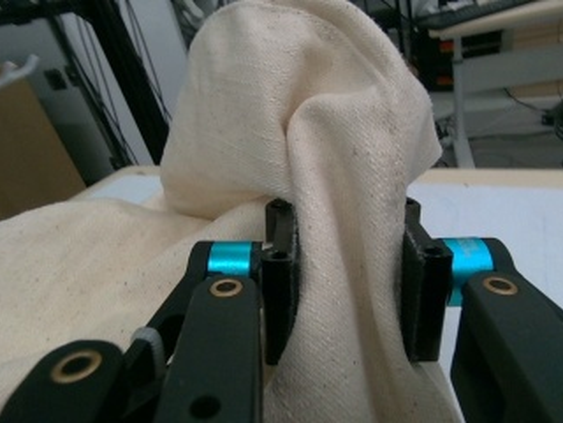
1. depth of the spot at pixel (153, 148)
153.8 cm.
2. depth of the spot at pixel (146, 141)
152.3 cm.
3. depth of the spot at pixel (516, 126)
201.3 cm.
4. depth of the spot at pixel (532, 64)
156.8 cm.
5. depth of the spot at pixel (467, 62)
163.9 cm.
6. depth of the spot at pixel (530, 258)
28.9 cm.
